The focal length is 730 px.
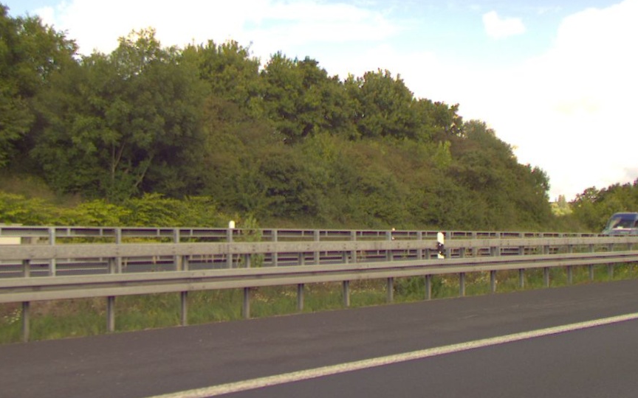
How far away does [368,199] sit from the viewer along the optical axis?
47.2 metres

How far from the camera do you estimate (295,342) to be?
9.10 m

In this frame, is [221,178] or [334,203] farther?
[334,203]

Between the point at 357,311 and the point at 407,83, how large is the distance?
172 ft

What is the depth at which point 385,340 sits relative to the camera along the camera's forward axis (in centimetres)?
936

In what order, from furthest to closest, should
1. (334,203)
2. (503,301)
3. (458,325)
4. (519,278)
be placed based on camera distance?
(334,203)
(519,278)
(503,301)
(458,325)

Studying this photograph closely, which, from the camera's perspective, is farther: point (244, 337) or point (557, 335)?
point (557, 335)

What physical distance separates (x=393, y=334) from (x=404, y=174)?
4273cm

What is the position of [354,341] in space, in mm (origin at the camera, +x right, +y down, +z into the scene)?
(436, 1721, 9204)

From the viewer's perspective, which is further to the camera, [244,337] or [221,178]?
[221,178]

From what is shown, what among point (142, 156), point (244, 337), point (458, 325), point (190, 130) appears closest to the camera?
point (244, 337)

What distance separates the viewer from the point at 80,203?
34278mm

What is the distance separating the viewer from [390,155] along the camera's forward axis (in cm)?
5404

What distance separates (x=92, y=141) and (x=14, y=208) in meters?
4.94

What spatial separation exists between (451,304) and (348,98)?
1771 inches

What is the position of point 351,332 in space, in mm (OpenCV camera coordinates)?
(427, 1757, 10089)

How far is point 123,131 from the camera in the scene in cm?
3388

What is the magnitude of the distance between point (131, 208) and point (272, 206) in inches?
386

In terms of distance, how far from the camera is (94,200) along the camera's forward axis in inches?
1359

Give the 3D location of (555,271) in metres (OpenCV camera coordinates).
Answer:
(7.31, 2.20, 23.61)

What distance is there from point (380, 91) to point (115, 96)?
31.3 meters

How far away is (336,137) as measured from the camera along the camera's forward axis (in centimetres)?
5237

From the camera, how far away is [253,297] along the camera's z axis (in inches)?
498
